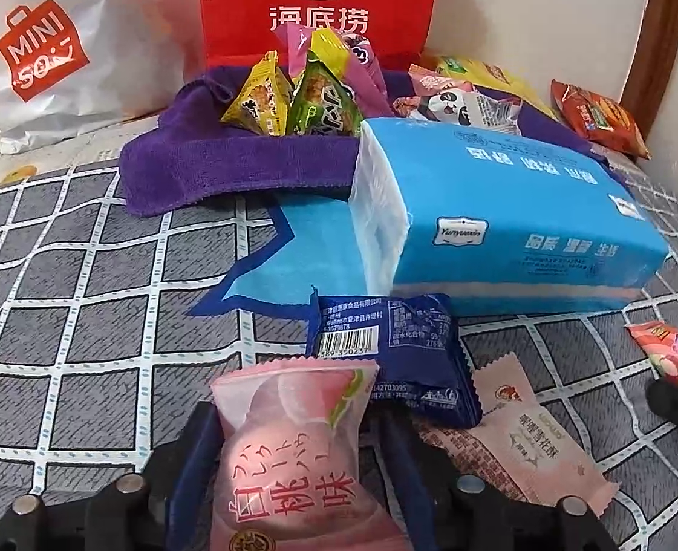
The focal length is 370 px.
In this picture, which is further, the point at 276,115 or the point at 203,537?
the point at 276,115

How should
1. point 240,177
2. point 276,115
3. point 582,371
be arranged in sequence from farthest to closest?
point 276,115
point 240,177
point 582,371

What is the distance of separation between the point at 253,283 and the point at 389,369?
7.3cm

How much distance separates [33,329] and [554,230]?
0.739ft

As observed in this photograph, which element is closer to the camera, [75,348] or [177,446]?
[177,446]

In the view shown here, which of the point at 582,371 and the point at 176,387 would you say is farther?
the point at 582,371

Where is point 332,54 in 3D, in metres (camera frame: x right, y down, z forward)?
(0.000, -0.153, 0.223)

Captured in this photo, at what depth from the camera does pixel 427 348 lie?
4.81 inches

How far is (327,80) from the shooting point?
0.653 feet

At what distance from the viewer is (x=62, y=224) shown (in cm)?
17.8

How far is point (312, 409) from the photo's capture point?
0.320ft

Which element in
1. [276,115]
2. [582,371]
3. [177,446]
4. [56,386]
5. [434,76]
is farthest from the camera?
[434,76]

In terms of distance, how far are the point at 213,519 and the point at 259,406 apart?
3.6 cm

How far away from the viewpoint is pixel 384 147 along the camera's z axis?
0.14 m

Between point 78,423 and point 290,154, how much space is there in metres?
0.16

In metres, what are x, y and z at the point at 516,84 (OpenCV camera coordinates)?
(0.238, -0.256, 0.405)

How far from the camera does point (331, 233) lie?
0.19 metres

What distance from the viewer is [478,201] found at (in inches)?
4.83

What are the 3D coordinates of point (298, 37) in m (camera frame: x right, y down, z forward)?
(-0.026, -0.185, 0.244)

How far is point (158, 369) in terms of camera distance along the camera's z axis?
0.12 m

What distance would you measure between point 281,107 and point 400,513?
0.747 ft

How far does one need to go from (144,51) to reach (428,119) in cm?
26.9

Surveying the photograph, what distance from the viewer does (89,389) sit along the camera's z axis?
114mm
